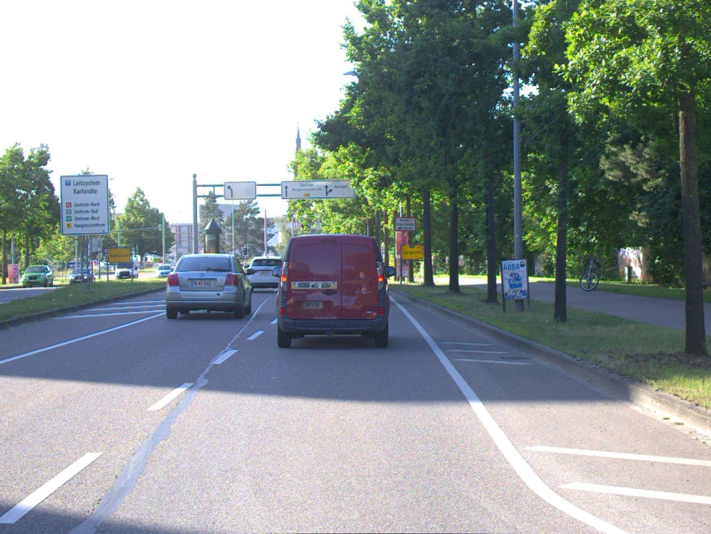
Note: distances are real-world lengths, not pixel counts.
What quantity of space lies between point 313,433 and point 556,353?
8.64 meters

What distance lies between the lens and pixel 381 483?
10.1 metres

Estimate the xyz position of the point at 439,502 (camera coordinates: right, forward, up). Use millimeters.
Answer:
(514, 9360, -1436)

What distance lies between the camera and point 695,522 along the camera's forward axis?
8750mm

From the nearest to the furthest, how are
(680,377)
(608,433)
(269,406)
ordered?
(608,433) < (269,406) < (680,377)

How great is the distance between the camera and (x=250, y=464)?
10918mm

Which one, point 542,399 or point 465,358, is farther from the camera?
point 465,358

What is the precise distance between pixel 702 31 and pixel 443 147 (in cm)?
3094

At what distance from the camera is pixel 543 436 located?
12671mm

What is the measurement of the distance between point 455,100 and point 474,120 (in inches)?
27.5

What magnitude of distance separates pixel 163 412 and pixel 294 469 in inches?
155

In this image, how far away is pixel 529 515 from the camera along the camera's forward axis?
350 inches

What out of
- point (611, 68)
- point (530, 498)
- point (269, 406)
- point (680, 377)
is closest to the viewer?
point (530, 498)

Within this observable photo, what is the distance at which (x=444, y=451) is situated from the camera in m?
11.8

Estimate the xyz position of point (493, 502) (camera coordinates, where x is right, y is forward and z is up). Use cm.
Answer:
(85, 934, -144)

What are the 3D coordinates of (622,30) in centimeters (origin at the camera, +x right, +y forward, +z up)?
(322, 1832, 283)

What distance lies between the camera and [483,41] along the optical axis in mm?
35633

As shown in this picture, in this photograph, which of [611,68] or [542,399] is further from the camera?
[611,68]

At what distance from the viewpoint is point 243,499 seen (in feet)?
30.7

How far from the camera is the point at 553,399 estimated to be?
15706 mm

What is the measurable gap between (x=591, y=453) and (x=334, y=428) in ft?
8.33

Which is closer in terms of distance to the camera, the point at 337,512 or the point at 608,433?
the point at 337,512

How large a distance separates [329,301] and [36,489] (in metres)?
13.3
